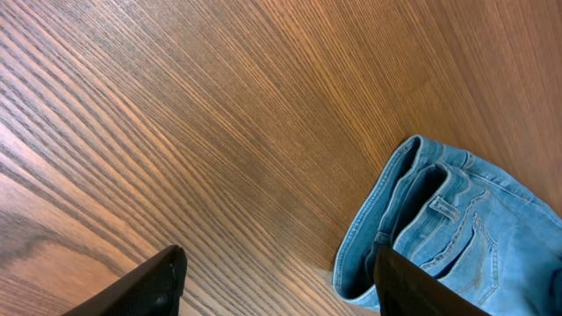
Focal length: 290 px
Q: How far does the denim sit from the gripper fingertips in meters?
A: 0.243 m
